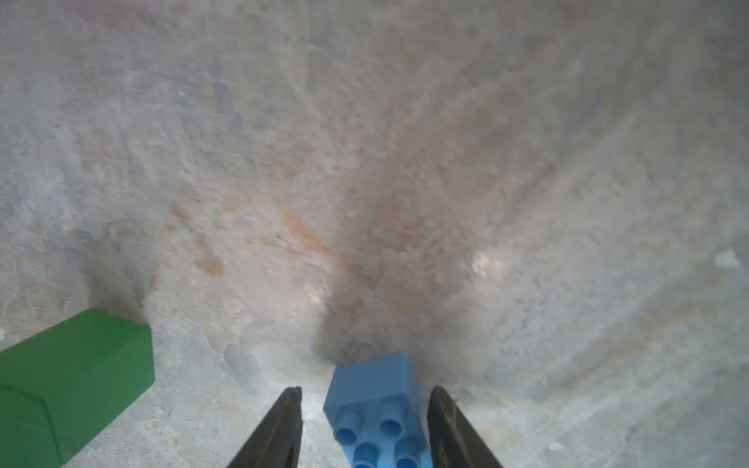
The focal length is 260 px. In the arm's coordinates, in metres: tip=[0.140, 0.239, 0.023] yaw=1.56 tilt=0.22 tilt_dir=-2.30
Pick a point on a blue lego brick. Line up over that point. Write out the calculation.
Blue lego brick: at (373, 408)
Going straight down, the gripper lands at: (365, 396)
Gap right in the image: about 0.004 m
Gap up in the image: about 0.004 m
Image right, in the arm's axes = (cos(yaw), sin(yaw)) = (cos(1.56), sin(1.56)) = (0.011, 1.000)
Image up, in the arm's axes = (-sin(yaw), cos(yaw)) = (-1.000, 0.011)
Move = gap right * image right + gap up * image up = 0.004 * (0.011, 1.000) + 0.004 * (-1.000, 0.011) = (-0.004, 0.004) m
New position = tip + move = (0.140, 0.239) + (-0.004, 0.004) = (0.136, 0.243) m
Distance to move = sqrt((-0.004)^2 + 0.004^2) = 0.006 m
Lined up to begin with (within 0.02 m)? 0.006 < 0.02, so yes
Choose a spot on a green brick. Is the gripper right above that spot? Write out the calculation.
Green brick: at (82, 366)
Going straight down, the gripper lands at: (365, 396)
Gap right in the image: about -0.106 m
Gap up in the image: about 0.007 m
Image right, in the arm's axes = (cos(yaw), sin(yaw)) = (cos(1.56), sin(1.56)) = (0.011, 1.000)
Image up, in the arm's axes = (-sin(yaw), cos(yaw)) = (-1.000, 0.011)
Move = gap right * image right + gap up * image up = -0.106 * (0.011, 1.000) + 0.007 * (-1.000, 0.011) = (-0.008, -0.106) m
New position = tip + move = (0.140, 0.239) + (-0.008, -0.106) = (0.132, 0.133) m
Distance to move = sqrt((-0.008)^2 + (-0.106)^2) = 0.106 m
Lined up (within 0.02 m)? 0.106 >= 0.02, so no
